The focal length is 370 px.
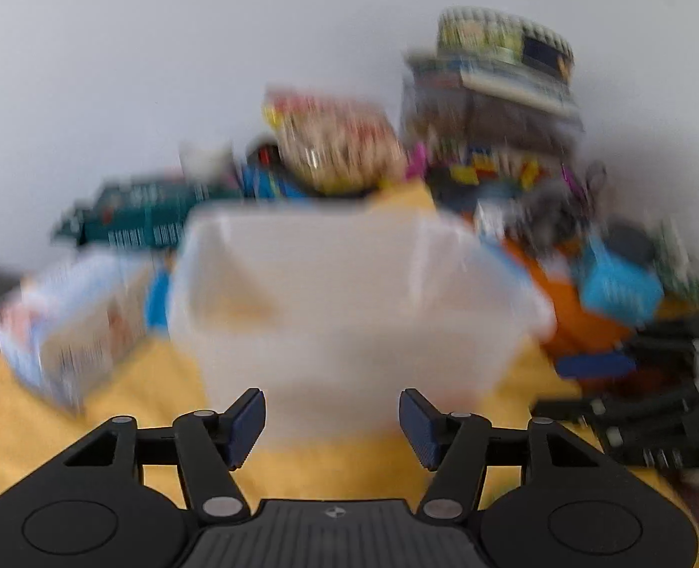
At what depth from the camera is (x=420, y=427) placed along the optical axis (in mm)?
106

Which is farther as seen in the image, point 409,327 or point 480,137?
point 480,137

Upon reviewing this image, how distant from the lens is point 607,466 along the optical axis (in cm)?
6.2

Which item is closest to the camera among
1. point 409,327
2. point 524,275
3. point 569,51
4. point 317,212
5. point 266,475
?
point 409,327

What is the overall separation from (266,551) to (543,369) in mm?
420

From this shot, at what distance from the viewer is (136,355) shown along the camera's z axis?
0.323m

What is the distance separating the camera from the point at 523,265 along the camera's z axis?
471 millimetres

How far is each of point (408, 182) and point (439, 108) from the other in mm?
157

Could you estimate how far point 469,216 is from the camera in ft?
1.853

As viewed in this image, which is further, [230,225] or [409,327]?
[230,225]

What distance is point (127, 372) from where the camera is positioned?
0.301 metres

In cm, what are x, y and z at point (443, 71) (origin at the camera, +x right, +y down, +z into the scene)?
(16.3, -36.4, 54.9)

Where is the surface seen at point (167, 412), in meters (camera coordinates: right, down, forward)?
(-0.152, 0.106, 0.272)

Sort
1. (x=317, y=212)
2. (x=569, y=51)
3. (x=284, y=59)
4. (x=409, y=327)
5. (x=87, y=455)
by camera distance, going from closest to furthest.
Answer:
1. (x=87, y=455)
2. (x=409, y=327)
3. (x=317, y=212)
4. (x=569, y=51)
5. (x=284, y=59)

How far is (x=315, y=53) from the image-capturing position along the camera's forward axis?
24.79 inches

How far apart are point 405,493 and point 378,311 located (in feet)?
0.690

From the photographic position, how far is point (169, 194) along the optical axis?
20.74 inches

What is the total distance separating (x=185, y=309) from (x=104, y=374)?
173mm

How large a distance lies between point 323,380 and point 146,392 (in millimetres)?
173

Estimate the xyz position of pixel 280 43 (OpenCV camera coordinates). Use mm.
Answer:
(-124, -459, 594)

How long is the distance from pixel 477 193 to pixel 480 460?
62.1 cm

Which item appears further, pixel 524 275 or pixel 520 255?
pixel 520 255

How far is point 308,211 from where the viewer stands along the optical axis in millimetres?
343
